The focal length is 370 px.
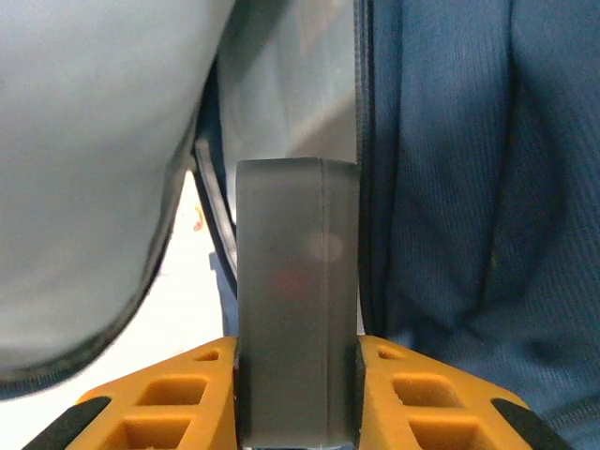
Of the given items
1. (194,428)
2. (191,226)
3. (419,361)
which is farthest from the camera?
(191,226)

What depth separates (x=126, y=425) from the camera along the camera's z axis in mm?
58

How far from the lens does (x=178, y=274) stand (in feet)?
1.975

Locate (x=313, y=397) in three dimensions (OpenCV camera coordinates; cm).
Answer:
(0.3, 3.9, 8.1)

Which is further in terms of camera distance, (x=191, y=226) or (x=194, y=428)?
(x=191, y=226)

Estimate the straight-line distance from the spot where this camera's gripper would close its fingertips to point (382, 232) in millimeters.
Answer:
44

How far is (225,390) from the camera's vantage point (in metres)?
0.066

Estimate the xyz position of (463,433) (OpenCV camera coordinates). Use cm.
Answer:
(2.6, 3.4, 5.9)

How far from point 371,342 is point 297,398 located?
21 mm

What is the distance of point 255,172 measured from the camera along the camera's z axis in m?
0.084

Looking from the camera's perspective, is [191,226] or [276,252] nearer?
[276,252]

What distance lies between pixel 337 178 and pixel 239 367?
0.156ft

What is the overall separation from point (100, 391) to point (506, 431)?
0.068 meters

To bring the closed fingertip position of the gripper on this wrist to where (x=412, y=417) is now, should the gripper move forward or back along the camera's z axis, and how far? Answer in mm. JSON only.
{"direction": "back", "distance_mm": 35}

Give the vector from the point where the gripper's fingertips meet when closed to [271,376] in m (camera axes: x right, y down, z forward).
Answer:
(-0.008, -0.002, -0.012)

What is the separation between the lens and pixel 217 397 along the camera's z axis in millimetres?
64

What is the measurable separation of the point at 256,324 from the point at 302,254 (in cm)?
1.9

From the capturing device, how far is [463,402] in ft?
0.204

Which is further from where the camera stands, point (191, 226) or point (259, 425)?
point (191, 226)

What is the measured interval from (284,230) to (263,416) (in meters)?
0.042

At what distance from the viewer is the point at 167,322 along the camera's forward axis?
0.657 m

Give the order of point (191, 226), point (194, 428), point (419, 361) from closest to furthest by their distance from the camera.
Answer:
point (194, 428) < point (419, 361) < point (191, 226)

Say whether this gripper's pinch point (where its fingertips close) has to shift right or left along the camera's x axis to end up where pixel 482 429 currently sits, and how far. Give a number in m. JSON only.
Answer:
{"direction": "right", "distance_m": 0.027}

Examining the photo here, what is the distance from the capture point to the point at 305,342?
0.082m

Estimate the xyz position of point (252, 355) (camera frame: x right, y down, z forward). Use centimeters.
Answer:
(-1.1, 2.9, 8.2)

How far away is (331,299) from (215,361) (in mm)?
28

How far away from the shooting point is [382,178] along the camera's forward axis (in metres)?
0.106
